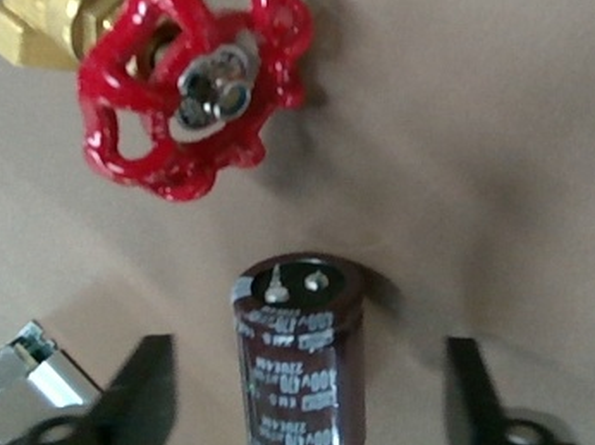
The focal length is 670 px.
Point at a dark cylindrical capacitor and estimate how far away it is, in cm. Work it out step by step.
Position in the image: (296, 301)
Edge pixels: (241, 369), (361, 366)
Apparent span = sqrt((361 - 241)**2 + (369 - 366)**2) = 120 px
Physical span ~ 2.7 cm
Depth = focal length * physical span / apparent span = 670 * 2.7 / 120 = 15.1 cm
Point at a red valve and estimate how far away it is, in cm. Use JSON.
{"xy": [227, 71], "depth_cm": 12.0}
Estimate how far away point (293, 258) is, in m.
0.16
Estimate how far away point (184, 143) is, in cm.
12.6
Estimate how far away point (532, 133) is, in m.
0.14
